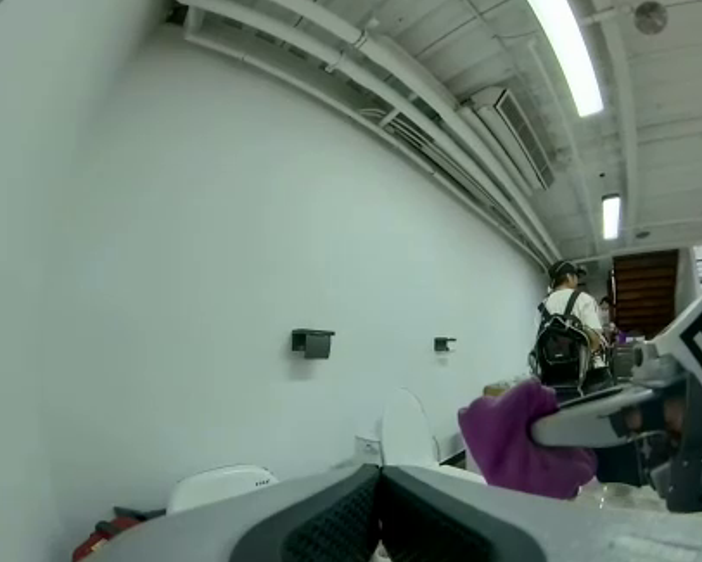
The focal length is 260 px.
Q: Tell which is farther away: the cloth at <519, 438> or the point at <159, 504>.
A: The point at <159, 504>.
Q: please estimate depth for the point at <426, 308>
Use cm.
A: About 189.0 cm.
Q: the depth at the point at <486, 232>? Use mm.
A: About 2860 mm.
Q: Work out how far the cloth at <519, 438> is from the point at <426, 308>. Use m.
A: About 1.788 m.
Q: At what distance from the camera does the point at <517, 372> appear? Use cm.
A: About 298.2 cm.
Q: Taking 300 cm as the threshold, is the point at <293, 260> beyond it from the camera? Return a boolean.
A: False
